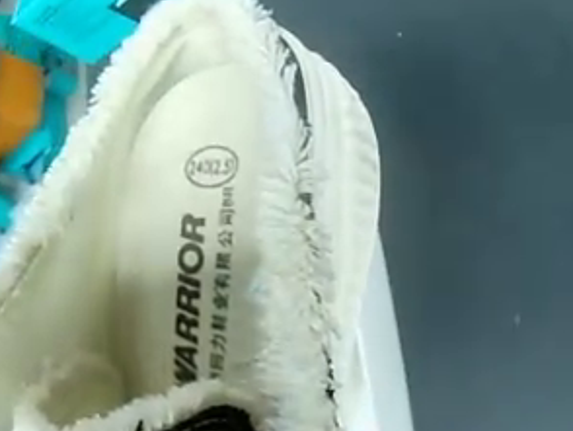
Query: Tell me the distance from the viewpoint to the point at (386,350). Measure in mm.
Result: 316 mm
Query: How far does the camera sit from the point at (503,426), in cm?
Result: 26.8 cm
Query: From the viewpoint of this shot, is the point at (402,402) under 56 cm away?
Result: yes
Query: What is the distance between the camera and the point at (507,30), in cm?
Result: 33.1 cm
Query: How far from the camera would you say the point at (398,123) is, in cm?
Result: 35.3 cm
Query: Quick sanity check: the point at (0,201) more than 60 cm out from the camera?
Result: yes
